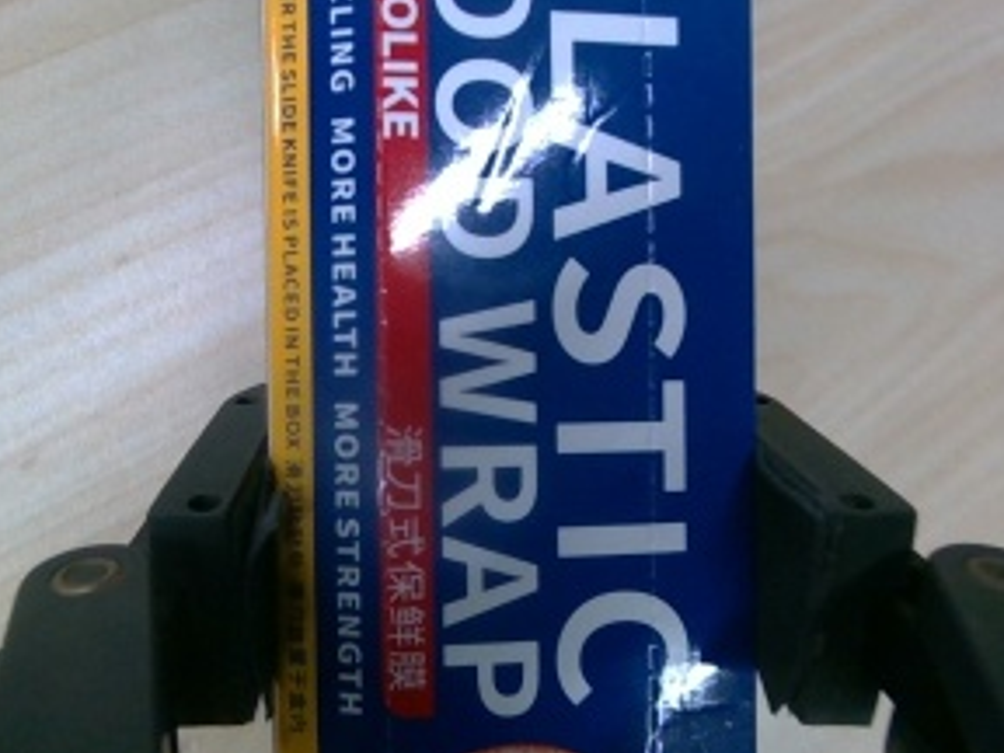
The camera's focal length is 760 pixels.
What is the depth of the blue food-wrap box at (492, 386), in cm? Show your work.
Physical size ≈ 5.0 cm
Edges: (273, 386), (751, 386)
Size in pixels = 751 − 273 = 478 px
Distance from the camera = focal length × physical size / size in pixels = 760 × 5.0 / 478 = 7.9 cm
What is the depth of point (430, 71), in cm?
7.6
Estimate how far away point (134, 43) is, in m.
0.125
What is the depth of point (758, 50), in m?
0.143
